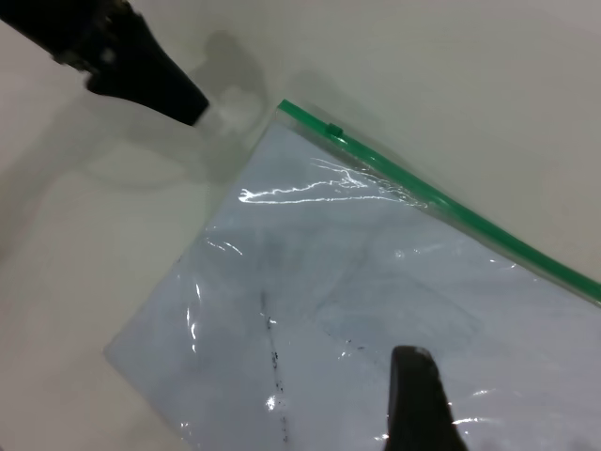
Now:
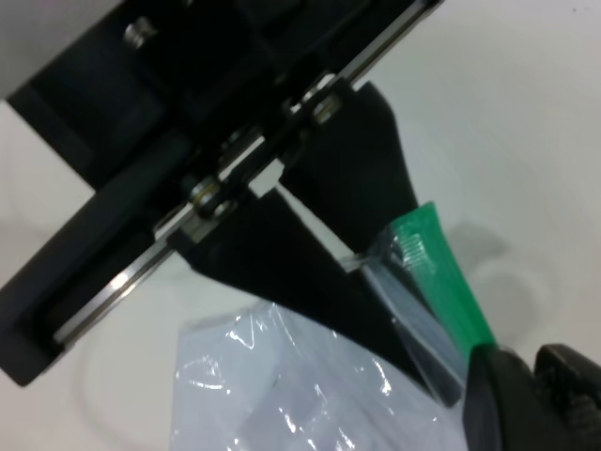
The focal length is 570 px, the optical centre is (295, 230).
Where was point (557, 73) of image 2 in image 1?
out of view
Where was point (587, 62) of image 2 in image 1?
out of view
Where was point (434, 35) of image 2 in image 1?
out of view
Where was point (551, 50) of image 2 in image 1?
out of view
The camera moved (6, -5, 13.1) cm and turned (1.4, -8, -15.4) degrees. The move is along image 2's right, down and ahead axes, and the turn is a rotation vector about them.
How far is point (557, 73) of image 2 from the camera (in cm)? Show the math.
Match in image 1: out of view, so can't triangulate
Depth ≈ 29.9 cm
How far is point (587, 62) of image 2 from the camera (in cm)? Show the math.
Match in image 1: out of view, so can't triangulate
Depth ≈ 29.7 cm
